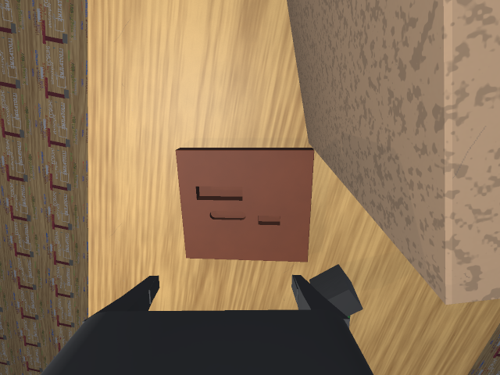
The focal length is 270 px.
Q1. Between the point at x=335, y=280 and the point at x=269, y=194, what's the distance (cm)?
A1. 11.9 cm

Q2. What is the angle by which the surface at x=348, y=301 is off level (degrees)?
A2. 0 degrees

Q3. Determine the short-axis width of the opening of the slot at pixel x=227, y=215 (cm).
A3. 1.0 cm

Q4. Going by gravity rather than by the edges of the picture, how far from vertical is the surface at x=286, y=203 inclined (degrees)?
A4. 90 degrees

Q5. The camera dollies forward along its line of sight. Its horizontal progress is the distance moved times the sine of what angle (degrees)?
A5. 19 degrees

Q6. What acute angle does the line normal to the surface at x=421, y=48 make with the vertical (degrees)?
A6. 90 degrees

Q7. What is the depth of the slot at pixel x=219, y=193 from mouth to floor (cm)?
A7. 1.2 cm

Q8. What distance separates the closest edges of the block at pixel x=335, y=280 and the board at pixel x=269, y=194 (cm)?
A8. 3.0 cm

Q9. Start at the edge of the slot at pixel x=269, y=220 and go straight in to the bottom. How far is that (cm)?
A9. 0.9 cm

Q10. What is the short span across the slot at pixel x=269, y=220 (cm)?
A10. 1.1 cm

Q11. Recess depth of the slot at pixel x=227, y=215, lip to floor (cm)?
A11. 0.5 cm

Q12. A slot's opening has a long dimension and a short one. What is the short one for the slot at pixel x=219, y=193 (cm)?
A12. 1.5 cm

